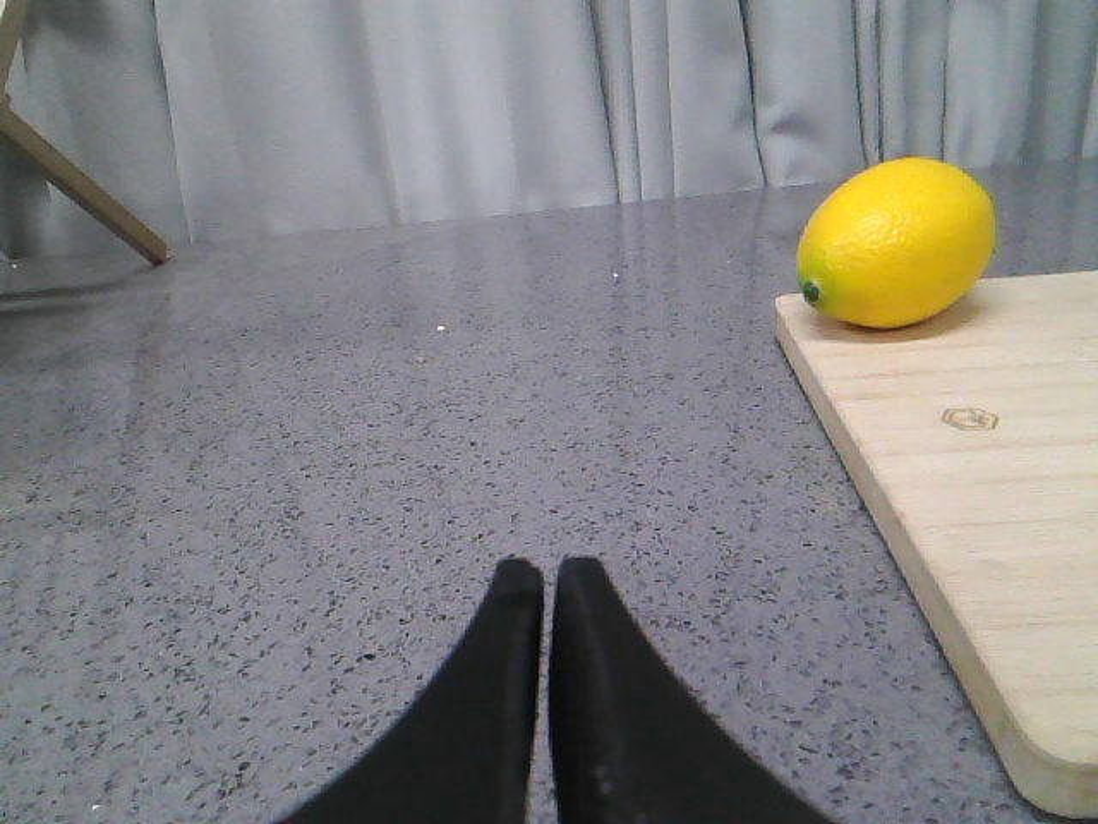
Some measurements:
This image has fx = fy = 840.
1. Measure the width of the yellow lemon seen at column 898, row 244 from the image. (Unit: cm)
It's about 7.5 cm across.
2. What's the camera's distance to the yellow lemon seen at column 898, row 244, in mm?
It's 328 mm away.
